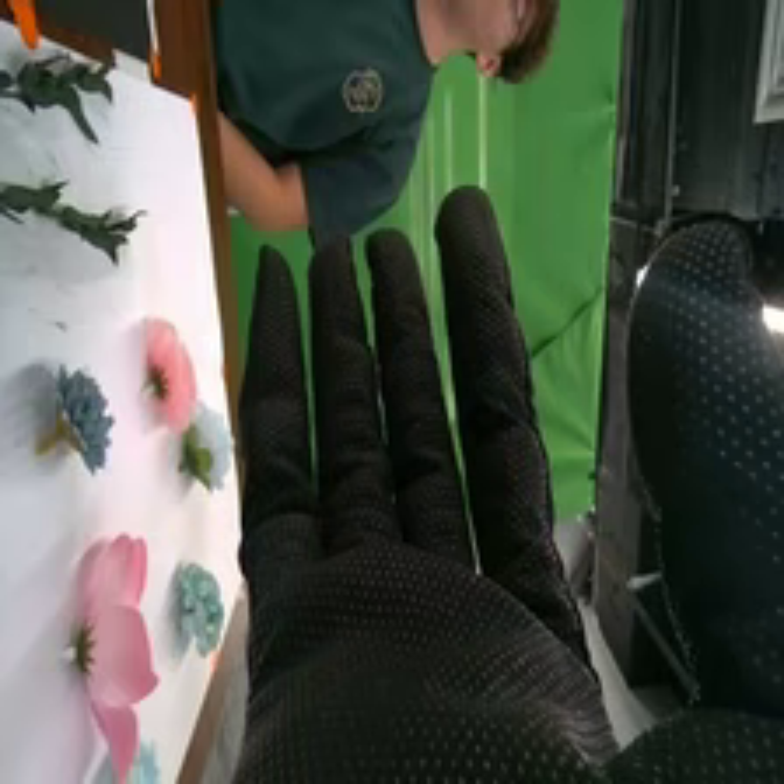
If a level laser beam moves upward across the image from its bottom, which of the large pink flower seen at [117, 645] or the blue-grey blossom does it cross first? the large pink flower
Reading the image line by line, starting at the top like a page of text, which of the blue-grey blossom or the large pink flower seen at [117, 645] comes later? the large pink flower
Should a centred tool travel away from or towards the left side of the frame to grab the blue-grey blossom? towards
